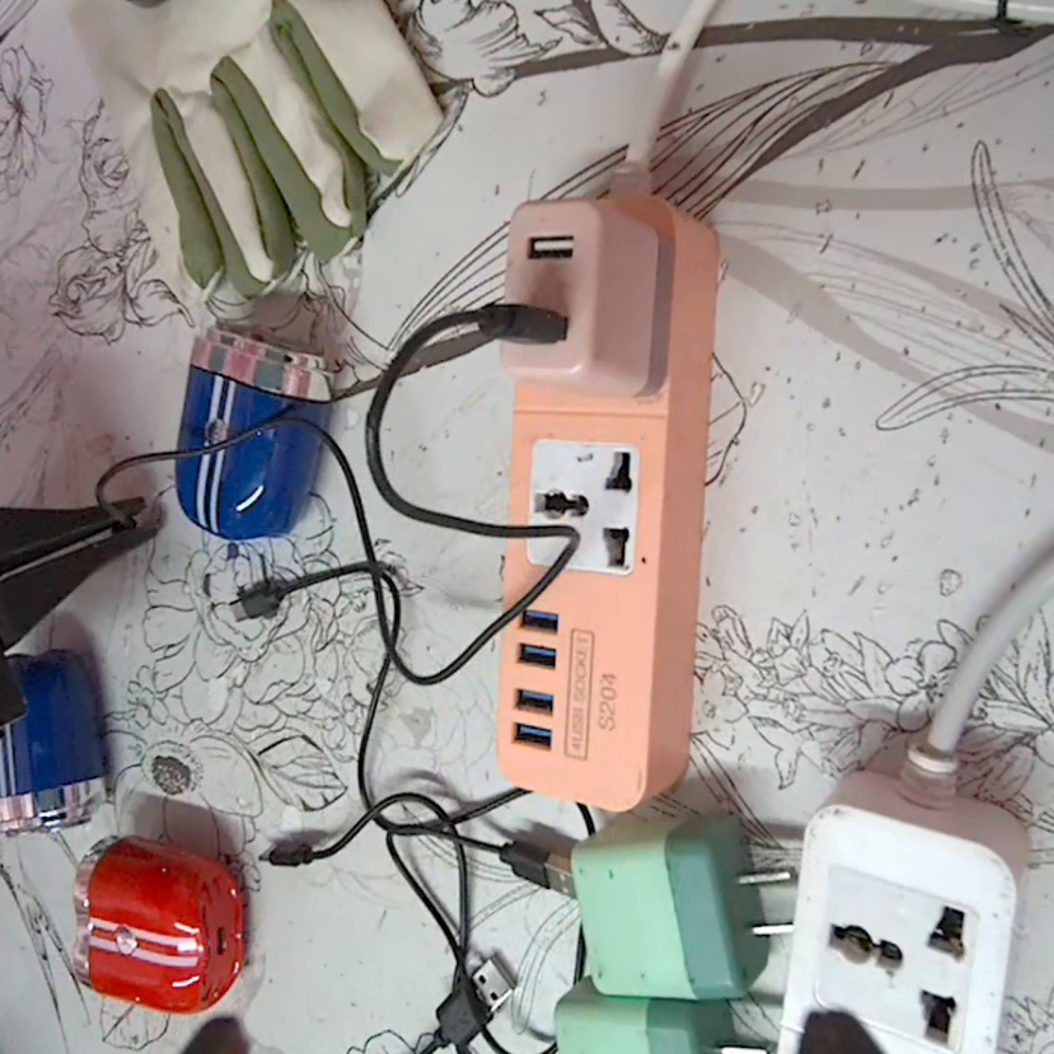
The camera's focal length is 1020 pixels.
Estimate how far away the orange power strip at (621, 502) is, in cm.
29.6
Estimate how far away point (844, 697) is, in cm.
28.1
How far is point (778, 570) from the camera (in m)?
0.291
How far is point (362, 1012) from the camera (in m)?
0.368
